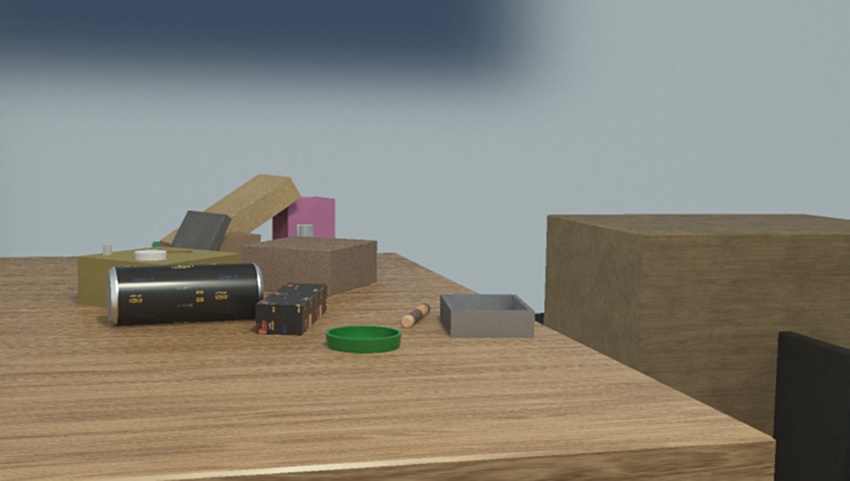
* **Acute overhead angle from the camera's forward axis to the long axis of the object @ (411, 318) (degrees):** 12
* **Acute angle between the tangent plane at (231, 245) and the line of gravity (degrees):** 0
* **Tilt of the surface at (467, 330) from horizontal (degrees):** 90
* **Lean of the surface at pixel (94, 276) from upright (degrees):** 0
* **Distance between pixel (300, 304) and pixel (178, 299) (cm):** 11.2
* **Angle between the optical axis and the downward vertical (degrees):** 84
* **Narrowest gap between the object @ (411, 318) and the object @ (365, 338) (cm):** 5.8
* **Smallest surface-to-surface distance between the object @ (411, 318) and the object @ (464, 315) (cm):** 1.4
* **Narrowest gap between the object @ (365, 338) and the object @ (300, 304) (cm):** 3.7
